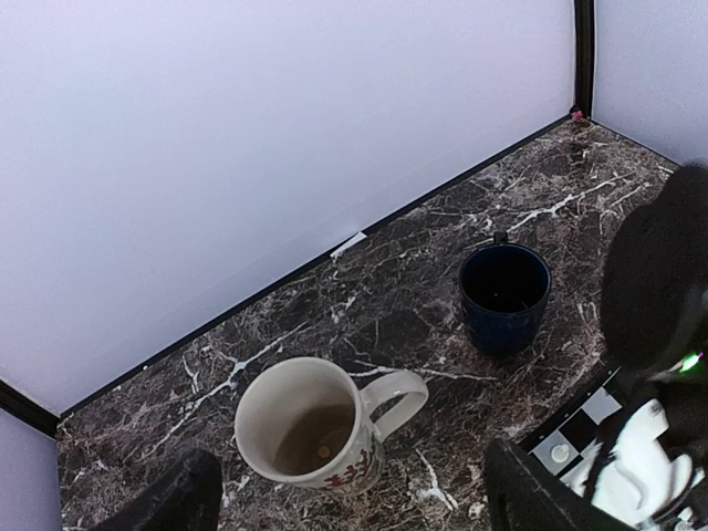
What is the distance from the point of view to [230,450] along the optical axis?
37.7 cm

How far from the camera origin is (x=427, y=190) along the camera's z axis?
1.943 ft

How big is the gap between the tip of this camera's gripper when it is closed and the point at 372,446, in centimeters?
19.1

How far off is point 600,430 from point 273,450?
28.6 centimetres

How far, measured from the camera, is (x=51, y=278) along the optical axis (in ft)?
1.25

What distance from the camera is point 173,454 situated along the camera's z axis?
1.274 ft

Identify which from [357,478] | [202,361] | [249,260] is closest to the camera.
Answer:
[357,478]

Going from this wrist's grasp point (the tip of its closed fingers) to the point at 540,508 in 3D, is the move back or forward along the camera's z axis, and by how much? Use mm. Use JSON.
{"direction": "back", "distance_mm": 35}

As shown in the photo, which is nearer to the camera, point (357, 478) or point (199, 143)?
point (357, 478)

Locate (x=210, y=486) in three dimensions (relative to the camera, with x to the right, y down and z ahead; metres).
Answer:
(-0.032, 0.053, 0.077)

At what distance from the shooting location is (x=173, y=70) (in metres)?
0.33

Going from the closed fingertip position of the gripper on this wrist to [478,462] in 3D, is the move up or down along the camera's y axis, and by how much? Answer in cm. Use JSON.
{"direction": "down", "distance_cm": 12.5}

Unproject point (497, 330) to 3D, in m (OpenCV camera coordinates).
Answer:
(0.138, 0.057, 0.323)

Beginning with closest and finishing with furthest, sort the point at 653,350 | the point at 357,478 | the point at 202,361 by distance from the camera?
the point at 653,350 → the point at 357,478 → the point at 202,361

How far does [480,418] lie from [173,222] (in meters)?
0.41

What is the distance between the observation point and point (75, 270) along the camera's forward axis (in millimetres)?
393

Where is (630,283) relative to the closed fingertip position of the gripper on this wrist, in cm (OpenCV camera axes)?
(9.8, -4.8, 1.6)

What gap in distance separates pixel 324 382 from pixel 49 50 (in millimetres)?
411

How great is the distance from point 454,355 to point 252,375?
0.24 m

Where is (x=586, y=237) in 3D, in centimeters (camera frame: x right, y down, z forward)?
(31.9, -3.9, 43.0)

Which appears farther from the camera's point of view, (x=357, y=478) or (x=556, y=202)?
(x=556, y=202)

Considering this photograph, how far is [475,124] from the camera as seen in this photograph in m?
0.56

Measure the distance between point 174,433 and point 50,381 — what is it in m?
0.25

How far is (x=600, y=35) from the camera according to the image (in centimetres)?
52.6

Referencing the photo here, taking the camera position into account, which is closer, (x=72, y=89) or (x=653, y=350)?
(x=653, y=350)

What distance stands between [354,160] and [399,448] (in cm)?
36.1

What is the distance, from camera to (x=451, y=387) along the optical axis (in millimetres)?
361
